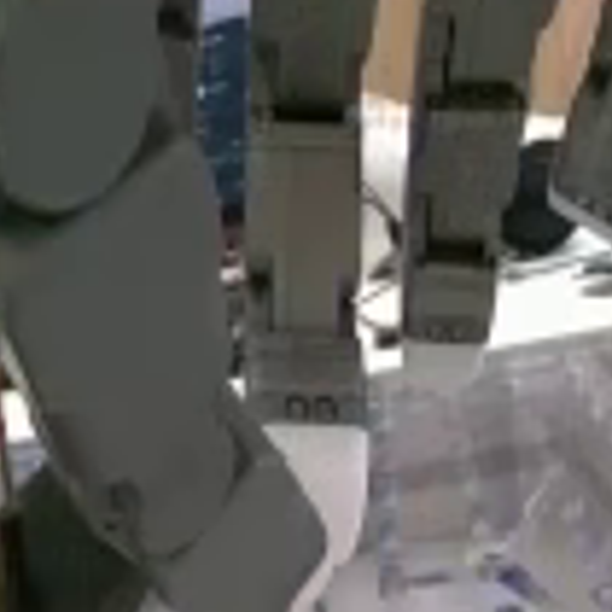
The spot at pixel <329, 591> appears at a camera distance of 196 millimeters.
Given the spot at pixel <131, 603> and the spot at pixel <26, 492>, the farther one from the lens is the spot at pixel <26, 492>.
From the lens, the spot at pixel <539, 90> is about 2430 millimeters away.
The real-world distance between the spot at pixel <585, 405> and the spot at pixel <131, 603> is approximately 163 millimeters.
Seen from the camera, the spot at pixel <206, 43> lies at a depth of 996 millimeters.
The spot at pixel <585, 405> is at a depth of 275 millimeters.
